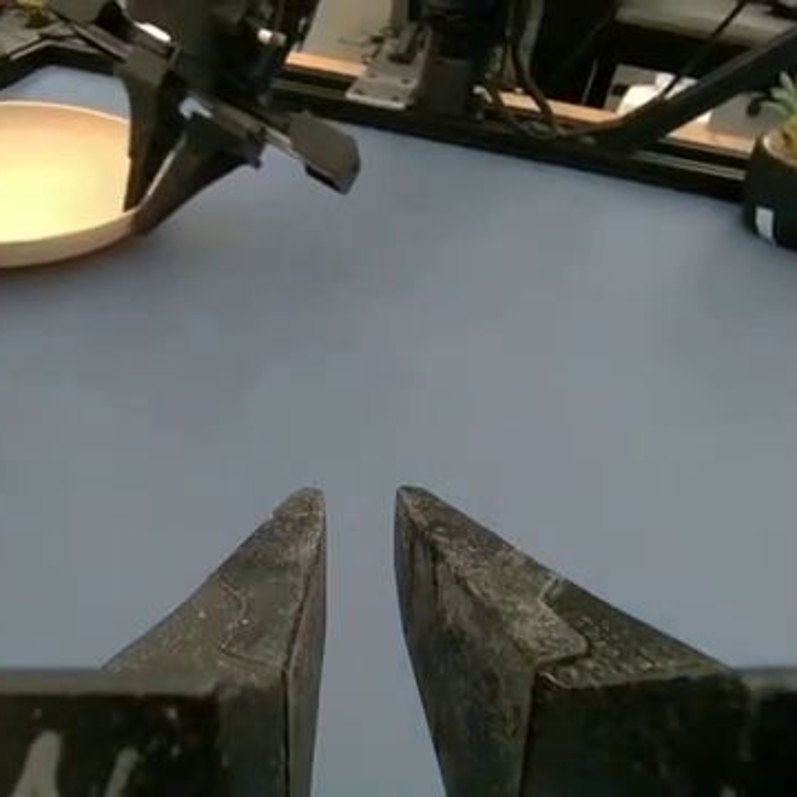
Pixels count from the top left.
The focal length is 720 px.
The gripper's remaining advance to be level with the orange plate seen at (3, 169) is 39 centimeters.
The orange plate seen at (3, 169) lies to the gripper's left.
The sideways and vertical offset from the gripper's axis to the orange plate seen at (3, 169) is 20 centimeters left and 4 centimeters up.
